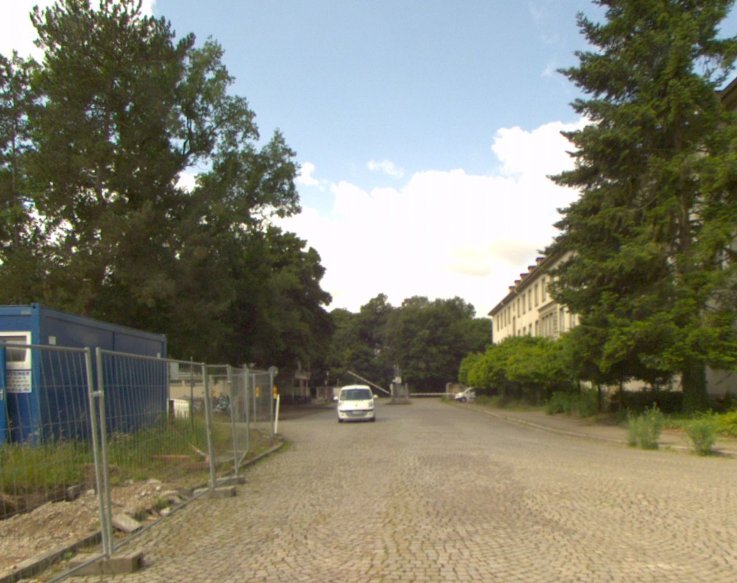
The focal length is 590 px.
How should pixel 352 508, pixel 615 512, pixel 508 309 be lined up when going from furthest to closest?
pixel 508 309 > pixel 352 508 > pixel 615 512

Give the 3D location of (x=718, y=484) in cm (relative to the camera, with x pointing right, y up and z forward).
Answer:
(566, -311, 896)

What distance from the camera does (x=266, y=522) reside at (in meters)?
7.23

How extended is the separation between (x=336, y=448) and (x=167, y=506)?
8111 millimetres

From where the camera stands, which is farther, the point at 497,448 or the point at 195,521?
the point at 497,448

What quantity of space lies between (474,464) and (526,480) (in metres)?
2.24

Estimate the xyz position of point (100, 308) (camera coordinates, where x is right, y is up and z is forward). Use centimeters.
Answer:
(-1712, -129, 3810)

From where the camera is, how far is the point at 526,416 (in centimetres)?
2956

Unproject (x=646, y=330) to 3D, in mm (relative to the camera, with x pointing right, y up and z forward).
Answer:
(8016, -1184, 16805)

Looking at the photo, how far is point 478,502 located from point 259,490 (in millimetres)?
3894

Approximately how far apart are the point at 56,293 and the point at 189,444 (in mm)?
21654

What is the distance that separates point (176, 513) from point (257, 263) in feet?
140

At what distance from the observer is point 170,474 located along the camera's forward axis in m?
11.1

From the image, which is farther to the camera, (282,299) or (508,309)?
(508,309)

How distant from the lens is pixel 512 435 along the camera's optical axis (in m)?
19.0

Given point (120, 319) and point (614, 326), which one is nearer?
point (614, 326)

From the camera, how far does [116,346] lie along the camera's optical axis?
44.8ft

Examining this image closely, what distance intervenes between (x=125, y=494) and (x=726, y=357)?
15932 mm

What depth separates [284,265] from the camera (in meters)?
60.0

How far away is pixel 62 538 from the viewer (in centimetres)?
662

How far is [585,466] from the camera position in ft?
36.6

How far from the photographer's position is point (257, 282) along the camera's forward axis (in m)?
45.4

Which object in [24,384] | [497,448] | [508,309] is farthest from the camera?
[508,309]
